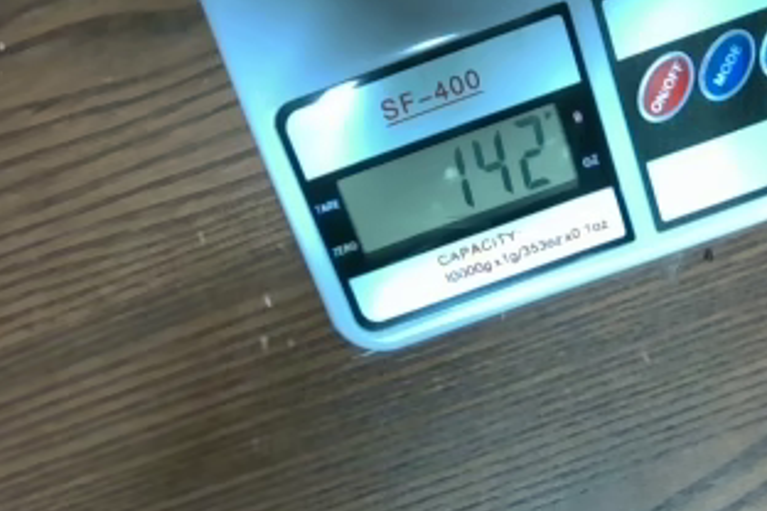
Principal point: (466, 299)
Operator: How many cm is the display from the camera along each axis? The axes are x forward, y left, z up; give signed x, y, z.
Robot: (18.1, -0.7, 3.0)
